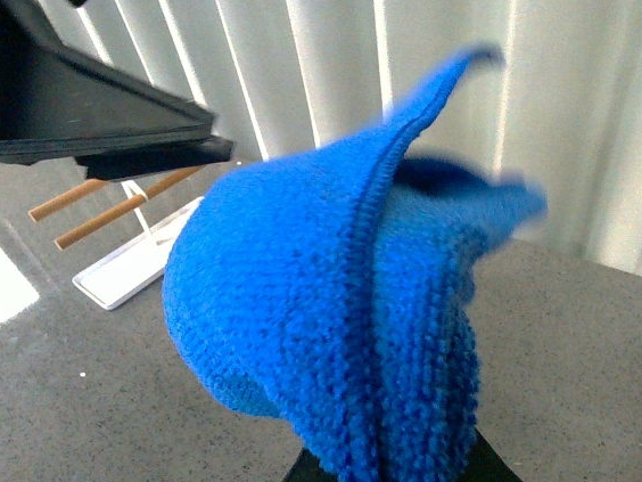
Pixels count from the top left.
Operator: Find the distance between the towel at (310, 311) and the camera.
Robot: 7.1 cm
Operator: depth of the surface at (181, 408)
Robot: 46.4 cm
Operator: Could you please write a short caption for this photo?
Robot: Blue cloth above a speckled grey surface
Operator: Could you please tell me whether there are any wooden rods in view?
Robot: Yes, there are.
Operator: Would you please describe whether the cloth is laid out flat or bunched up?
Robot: The cloth is bunched up and draped in loose folds.
